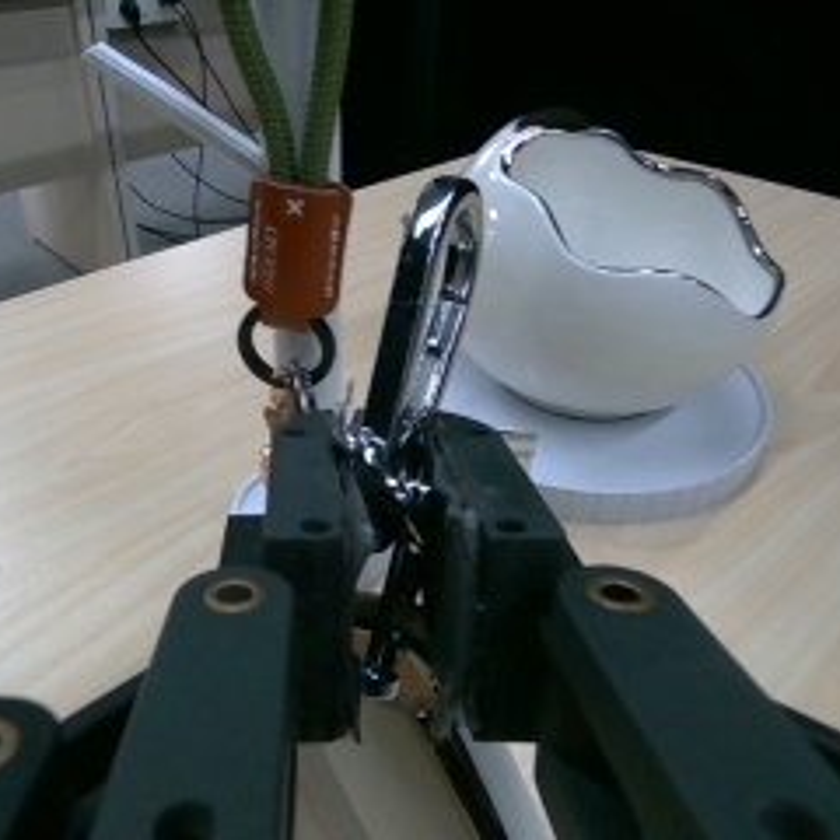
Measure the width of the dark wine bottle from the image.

This image doesn't seem to have a dark wine bottle in it.

